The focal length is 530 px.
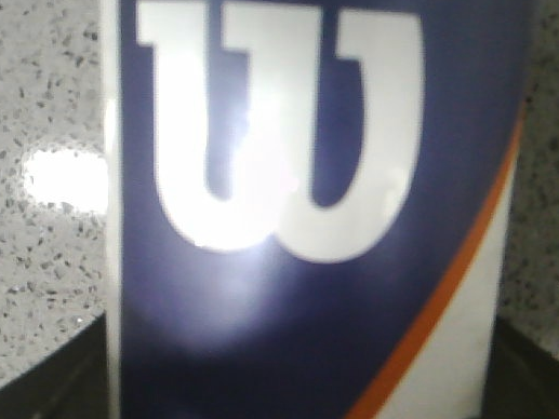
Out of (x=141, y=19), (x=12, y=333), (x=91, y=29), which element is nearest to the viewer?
(x=141, y=19)

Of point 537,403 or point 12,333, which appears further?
point 12,333

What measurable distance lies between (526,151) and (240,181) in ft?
0.332

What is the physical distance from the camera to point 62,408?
70 mm

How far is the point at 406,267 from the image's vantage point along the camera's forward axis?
68 mm

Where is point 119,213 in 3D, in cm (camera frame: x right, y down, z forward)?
(-2.1, 0.0, 7.1)

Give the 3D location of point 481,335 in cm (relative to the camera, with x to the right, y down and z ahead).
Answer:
(2.9, 1.8, 7.7)

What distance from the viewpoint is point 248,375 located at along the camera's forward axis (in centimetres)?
7.2

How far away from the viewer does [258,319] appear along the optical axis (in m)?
0.069

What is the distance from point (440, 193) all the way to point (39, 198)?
11.9 cm

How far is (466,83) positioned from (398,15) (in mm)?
12

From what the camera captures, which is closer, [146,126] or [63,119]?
[146,126]

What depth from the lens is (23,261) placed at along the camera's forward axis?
15.3 cm

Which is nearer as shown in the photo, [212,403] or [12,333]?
[212,403]

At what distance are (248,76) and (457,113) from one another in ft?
0.082

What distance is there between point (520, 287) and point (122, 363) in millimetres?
111

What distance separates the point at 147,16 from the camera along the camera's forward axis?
0.061m

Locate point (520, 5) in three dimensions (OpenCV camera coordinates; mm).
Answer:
(29, -25, 63)

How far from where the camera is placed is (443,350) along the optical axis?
7.4 centimetres

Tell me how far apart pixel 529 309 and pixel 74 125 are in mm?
133

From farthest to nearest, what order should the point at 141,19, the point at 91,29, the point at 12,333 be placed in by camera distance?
the point at 12,333 → the point at 91,29 → the point at 141,19

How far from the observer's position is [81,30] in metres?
0.136

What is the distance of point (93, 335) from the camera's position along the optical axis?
0.273 ft
